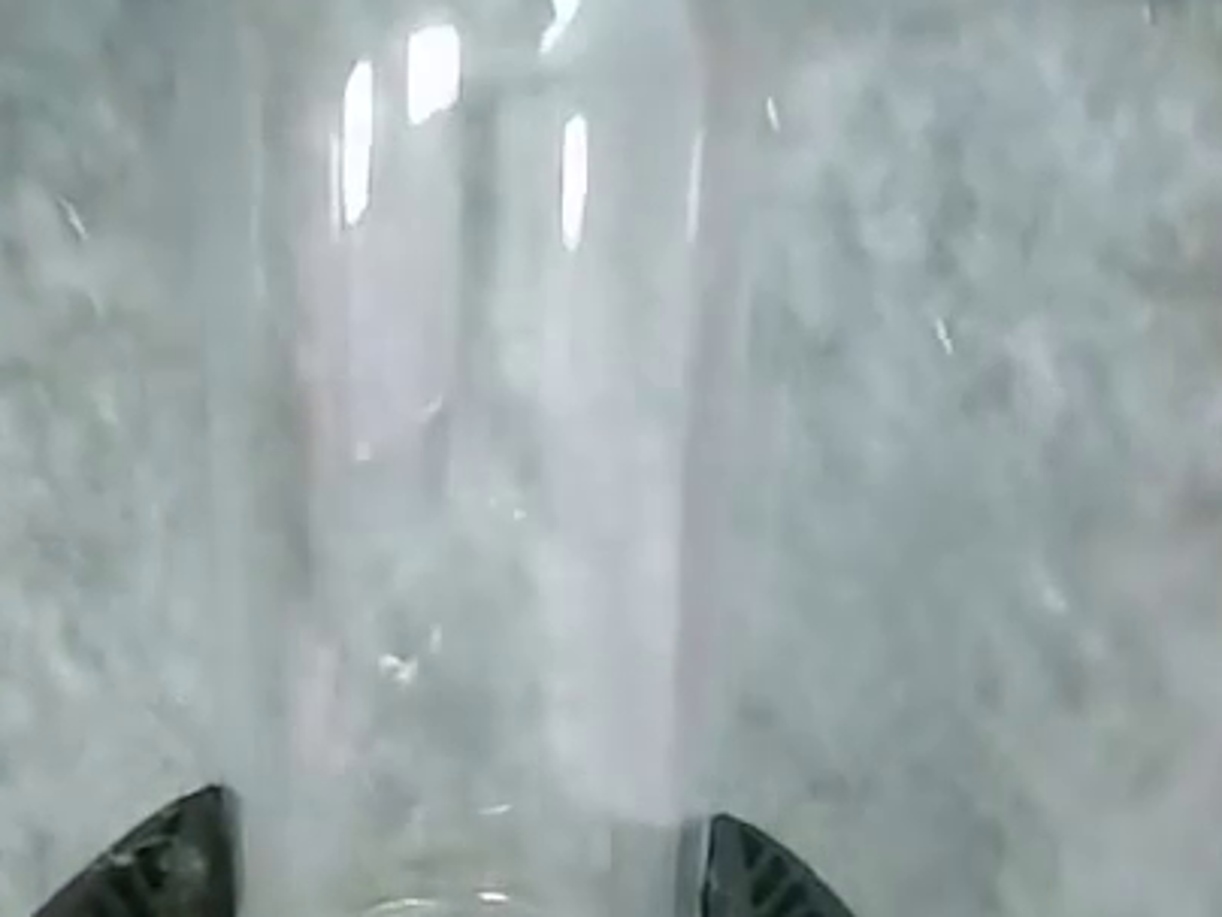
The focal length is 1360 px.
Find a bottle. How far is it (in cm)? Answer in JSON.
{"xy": [464, 137], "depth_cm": 13.3}
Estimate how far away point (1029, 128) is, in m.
0.152
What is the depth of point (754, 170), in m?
0.150
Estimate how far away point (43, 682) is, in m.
0.161
